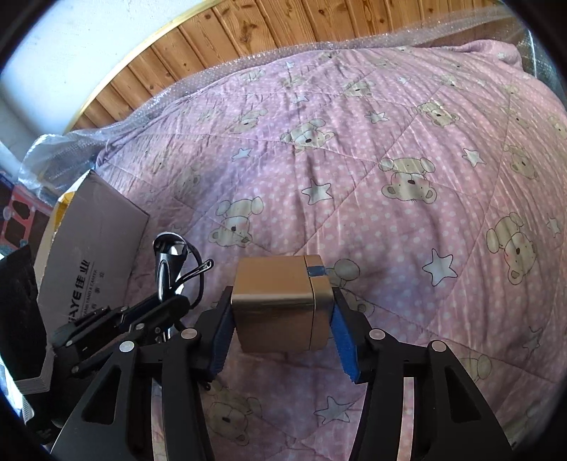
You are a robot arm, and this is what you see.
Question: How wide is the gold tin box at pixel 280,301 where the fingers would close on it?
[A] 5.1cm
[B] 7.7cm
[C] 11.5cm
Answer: [A] 5.1cm

